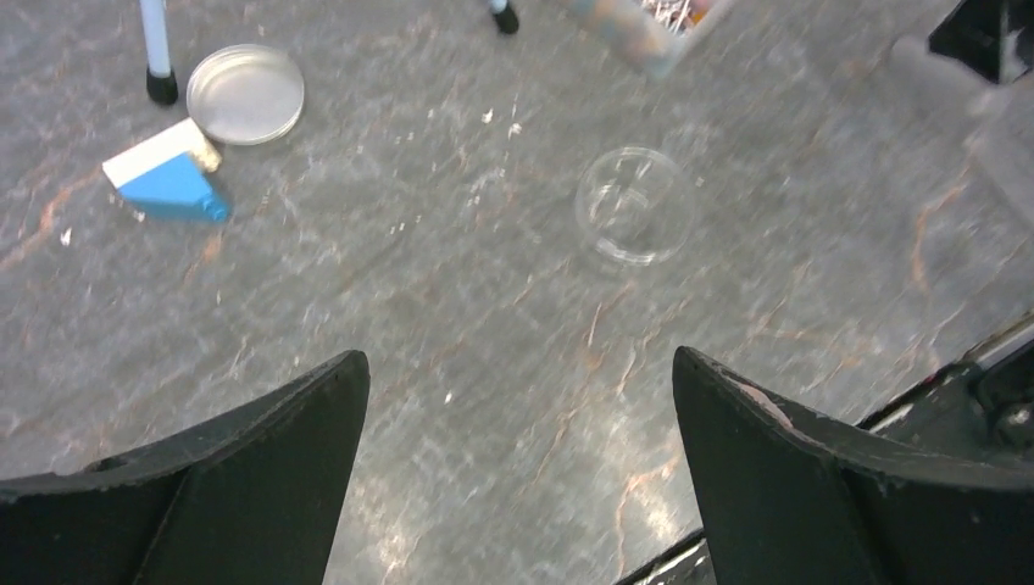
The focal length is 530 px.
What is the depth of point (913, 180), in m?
0.465
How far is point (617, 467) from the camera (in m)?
0.367
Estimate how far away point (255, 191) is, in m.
0.388
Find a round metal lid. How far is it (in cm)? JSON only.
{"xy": [245, 88], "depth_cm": 40.5}
